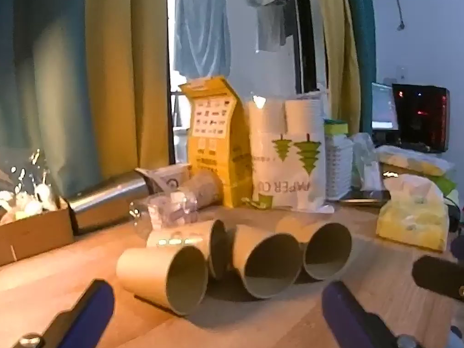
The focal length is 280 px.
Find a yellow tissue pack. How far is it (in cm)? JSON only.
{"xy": [414, 217], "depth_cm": 34.7}
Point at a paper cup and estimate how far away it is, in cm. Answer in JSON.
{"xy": [162, 285], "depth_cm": 23.7}
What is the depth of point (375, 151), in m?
0.555
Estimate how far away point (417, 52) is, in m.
1.472
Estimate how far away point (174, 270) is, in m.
0.305
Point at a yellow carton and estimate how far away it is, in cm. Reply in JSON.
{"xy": [218, 144], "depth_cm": 53.5}
